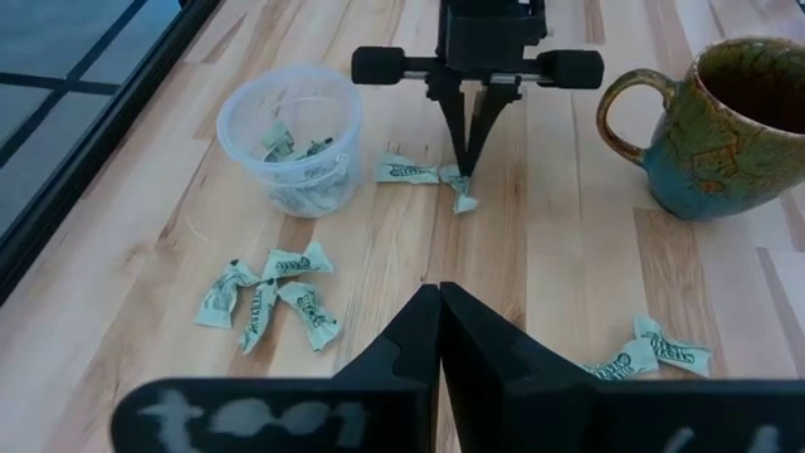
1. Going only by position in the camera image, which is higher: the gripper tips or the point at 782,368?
the gripper tips
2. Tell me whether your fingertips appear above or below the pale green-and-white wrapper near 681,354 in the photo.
above
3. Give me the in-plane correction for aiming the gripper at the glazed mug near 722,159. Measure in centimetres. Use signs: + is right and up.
19.5, 1.0
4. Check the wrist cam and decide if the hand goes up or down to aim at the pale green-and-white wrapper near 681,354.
down
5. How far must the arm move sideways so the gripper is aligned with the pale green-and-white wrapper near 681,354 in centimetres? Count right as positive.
17.3
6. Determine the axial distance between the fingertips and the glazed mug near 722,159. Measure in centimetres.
16.6
